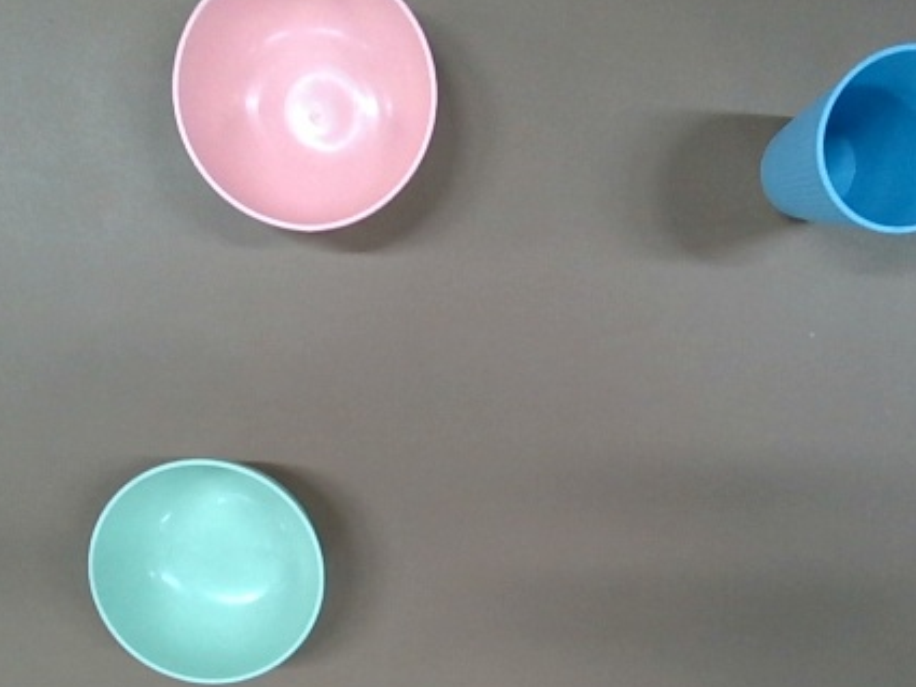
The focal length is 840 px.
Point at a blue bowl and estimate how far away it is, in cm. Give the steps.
Position in the image: (207, 565)
Edges: (89, 571), (322, 571)
Apparent span = 322 - 89 = 233 px
Actual span ~ 13.4 cm
Depth = focal length * actual span / apparent span = 840 * 13.4 / 233 = 48.3 cm
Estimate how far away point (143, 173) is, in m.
0.481
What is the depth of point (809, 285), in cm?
49.4
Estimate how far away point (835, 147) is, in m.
0.476
